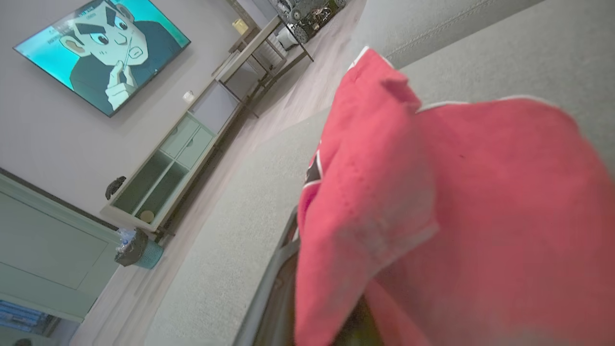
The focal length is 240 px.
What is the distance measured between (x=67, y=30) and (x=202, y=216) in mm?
1835

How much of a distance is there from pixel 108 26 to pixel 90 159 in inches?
46.30

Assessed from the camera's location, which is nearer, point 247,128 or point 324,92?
point 324,92

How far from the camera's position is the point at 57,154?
1.663m

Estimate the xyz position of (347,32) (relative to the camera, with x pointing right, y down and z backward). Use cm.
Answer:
(33.3, -134.0, -196.4)

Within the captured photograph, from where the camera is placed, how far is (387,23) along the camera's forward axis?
1.510ft

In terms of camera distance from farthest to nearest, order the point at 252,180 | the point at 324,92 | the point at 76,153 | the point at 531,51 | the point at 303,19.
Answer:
1. the point at 303,19
2. the point at 76,153
3. the point at 324,92
4. the point at 252,180
5. the point at 531,51

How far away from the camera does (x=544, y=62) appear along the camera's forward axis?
151 millimetres

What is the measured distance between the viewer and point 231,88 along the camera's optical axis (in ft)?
8.016

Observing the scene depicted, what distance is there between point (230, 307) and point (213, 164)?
2.302 metres

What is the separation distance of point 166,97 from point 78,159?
0.928 metres

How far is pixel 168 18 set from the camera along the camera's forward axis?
7.831ft

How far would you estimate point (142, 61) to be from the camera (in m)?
2.089

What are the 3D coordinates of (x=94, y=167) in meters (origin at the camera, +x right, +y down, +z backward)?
(-1.674, -0.195, -1.807)

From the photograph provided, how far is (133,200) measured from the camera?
1789 mm

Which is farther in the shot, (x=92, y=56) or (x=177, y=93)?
(x=177, y=93)

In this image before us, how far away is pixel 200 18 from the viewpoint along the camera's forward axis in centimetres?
263.4
